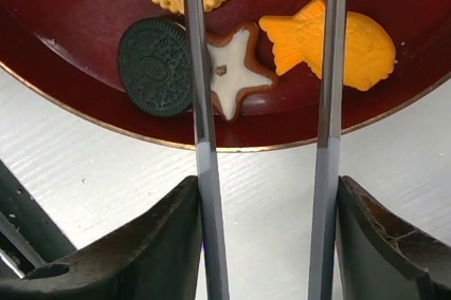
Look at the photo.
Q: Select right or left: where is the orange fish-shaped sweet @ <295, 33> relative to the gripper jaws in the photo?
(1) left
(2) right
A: 2
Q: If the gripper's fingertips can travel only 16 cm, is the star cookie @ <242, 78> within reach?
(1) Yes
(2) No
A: 1
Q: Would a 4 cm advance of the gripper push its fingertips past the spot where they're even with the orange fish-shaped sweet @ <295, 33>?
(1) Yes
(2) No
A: 2
